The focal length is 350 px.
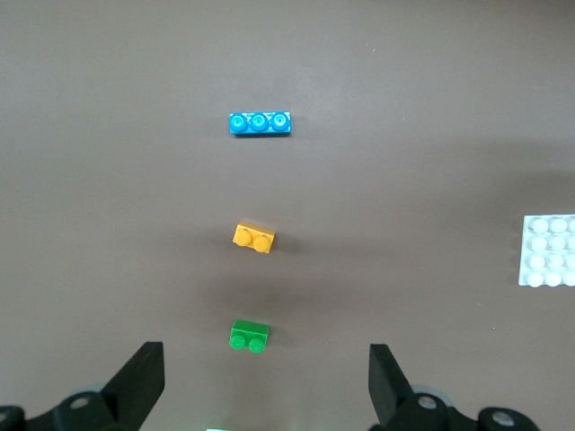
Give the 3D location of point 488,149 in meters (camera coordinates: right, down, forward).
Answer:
(0.333, -0.118, 0.582)

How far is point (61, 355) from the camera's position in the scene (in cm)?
64.4

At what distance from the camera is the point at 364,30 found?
1.799 ft

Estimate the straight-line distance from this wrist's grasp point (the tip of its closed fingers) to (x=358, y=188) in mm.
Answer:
461

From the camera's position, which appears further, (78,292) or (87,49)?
(78,292)

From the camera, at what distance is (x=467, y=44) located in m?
0.55

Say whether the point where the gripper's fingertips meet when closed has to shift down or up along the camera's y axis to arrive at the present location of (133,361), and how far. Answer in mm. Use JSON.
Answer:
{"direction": "down", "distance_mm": 42}

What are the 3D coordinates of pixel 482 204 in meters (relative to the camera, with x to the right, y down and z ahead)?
(0.331, -0.026, 0.598)

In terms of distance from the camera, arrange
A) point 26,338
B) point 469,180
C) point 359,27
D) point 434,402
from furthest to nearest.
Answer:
1. point 26,338
2. point 469,180
3. point 359,27
4. point 434,402

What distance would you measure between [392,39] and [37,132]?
60.0cm

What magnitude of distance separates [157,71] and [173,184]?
18.3cm

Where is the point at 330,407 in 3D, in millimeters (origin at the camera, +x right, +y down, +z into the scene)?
(77, 361, 665)

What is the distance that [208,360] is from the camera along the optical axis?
2.120ft

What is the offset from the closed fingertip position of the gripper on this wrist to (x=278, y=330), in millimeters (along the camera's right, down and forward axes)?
(-12, 142, 472)

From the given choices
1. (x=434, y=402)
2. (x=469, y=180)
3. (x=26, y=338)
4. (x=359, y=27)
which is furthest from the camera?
(x=26, y=338)

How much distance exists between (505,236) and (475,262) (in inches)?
2.67

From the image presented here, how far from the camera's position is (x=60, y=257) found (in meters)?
0.61

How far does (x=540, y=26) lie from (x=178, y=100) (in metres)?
0.59

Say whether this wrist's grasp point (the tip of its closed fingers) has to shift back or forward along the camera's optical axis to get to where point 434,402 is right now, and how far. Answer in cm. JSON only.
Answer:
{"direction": "back", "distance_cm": 5.8}

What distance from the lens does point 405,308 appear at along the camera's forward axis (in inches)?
24.79

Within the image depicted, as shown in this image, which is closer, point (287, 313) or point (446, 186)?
point (446, 186)

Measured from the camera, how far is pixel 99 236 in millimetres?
605

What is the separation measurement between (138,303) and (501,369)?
0.69 meters

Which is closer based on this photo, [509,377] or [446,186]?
[446,186]

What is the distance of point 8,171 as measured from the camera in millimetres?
584

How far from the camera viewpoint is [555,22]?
1.796ft

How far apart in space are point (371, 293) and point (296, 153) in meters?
0.28
